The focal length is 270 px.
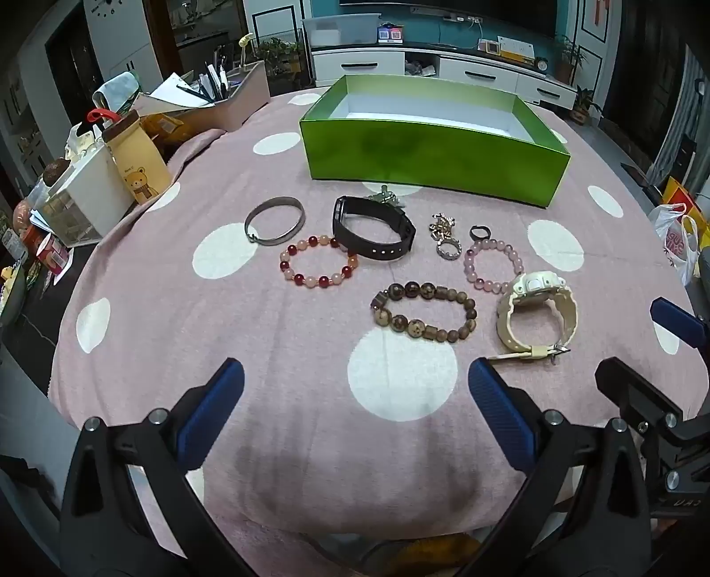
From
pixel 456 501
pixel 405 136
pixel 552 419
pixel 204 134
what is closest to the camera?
pixel 552 419

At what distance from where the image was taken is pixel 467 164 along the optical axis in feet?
0.775

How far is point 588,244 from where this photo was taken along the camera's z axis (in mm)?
219

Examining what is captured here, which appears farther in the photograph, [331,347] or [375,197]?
[375,197]

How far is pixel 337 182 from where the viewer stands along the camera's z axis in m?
0.286

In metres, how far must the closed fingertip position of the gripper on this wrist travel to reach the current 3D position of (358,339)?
0.054

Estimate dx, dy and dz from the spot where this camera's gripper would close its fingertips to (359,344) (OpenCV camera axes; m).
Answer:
(0.003, 0.008, 0.051)

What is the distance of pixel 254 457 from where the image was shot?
139 millimetres

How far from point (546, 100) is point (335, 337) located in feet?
7.850

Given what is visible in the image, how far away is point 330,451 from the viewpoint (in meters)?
0.142

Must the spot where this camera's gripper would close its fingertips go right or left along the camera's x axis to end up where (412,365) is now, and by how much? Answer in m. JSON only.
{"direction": "right", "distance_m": 0.038}

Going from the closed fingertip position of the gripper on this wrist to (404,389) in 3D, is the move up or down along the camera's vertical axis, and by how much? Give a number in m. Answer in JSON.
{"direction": "down", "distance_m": 0.034}

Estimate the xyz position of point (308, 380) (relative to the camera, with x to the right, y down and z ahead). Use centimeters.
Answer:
(-3.1, 6.5, 17.0)

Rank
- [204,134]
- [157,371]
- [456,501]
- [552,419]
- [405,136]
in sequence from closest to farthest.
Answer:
[552,419], [456,501], [157,371], [405,136], [204,134]

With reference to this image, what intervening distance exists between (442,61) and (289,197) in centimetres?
185.1

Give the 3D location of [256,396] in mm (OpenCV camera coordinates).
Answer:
(-67, 77, 164)

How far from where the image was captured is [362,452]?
141mm

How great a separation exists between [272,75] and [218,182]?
5.997 ft

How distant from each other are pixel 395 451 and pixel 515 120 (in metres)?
0.455

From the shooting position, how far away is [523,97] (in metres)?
1.405

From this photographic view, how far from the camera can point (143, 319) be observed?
0.657 ft

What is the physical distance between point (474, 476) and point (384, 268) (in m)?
0.167

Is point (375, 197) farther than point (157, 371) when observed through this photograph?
Yes

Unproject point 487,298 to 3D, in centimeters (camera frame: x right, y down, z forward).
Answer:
(10.3, 1.3, 19.5)

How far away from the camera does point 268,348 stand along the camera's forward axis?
184mm

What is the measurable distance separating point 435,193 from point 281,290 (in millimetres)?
183

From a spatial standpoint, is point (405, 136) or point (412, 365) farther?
point (405, 136)
